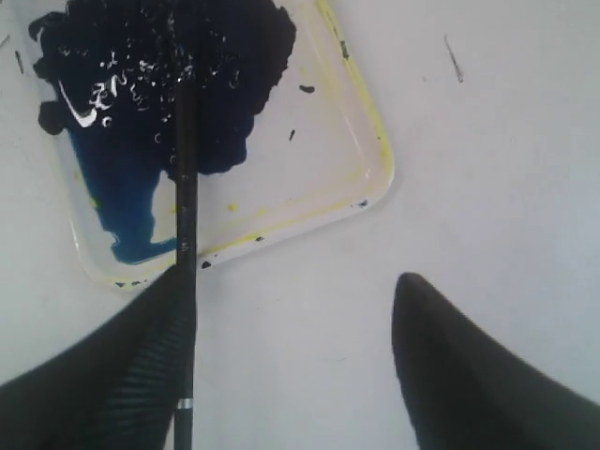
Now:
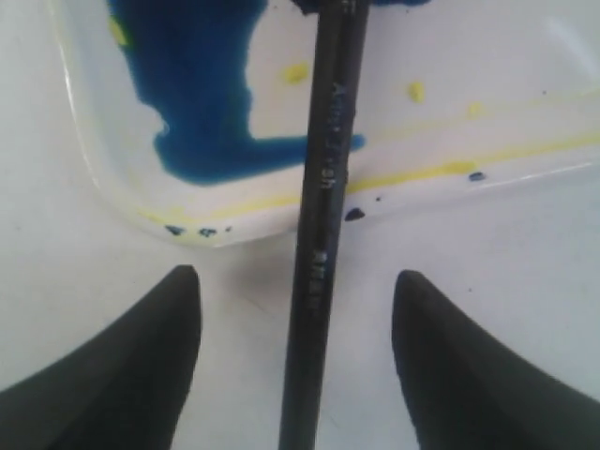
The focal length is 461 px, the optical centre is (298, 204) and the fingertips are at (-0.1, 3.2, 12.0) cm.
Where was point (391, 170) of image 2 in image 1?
[222, 242]
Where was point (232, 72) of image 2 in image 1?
[145, 211]
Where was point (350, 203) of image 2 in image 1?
[202, 259]
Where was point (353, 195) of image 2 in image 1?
[204, 256]
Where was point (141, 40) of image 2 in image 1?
[104, 204]
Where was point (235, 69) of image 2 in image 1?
[146, 209]
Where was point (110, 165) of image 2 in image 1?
[90, 260]
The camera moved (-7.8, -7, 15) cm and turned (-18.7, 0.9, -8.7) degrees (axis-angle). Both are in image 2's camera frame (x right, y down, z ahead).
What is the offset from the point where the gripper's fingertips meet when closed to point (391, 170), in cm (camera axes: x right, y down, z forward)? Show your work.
Match in image 1: (222, 242)
Lens distortion: small
Without the rotation = (222, 242) rotated by (18.7, -0.9, 8.7) degrees = (219, 76)
Shift in x = 219 − 391 = -172 px
Pixels from centre = 219 − 298 = -79 px
Depth = (focal length × move right − pixels from centre × move ahead) ÷ shift = (461 × (-7.8) − (-79) × 15) ÷ (-172) = (-3595.8 − (-1185)) ÷ (-172) = -2410.8 ÷ (-172) = 14.0 cm
Right of the camera = (x − centre x) × depth ÷ focal length = (391 − 298) × 14.0 ÷ 461 = 2.8 cm
Down from the camera = (y − centre y) × depth ÷ focal length = (170 − 204) × 14.0 ÷ 461 = -1.0 cm
From the fingertips = (right, down, depth) − fingertips = (2.8, -1.0, 14.0) − (-0.1, 3.2, 12.0) = (2.9, -4.2, 2.0) cm
Between the fingers? no
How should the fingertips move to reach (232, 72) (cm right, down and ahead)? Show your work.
Match in image 1: (145, 211)
Lens distortion: small
Without the rotation = (145, 211) rotated by (18.7, -0.9, 8.7) degrees = (140, 30)
Shift in x = 140 − 232 = -92 px
Pixels from centre = 140 − 298 = -158 px
Depth = (focal length × move right − pixels from centre × move ahead) ÷ shift = (461 × (-7.8) − (-158) × 15) ÷ (-92) = (-3595.8 − (-2370)) ÷ (-92) = -1225.8 ÷ (-92) = 13.3 cm
Right of the camera = (x − centre x) × depth ÷ focal length = (232 − 298) × 13.3 ÷ 461 = -1.9 cm
Down from the camera = (y − centre y) × depth ÷ focal length = (72 − 204) × 13.3 ÷ 461 = -3.8 cm
From the fingertips = (right, down, depth) − fingertips = (-1.9, -3.8, 13.3) − (-0.1, 3.2, 12.0) = (-1.8, -7.0, 1.3) cm
Between the fingers? no
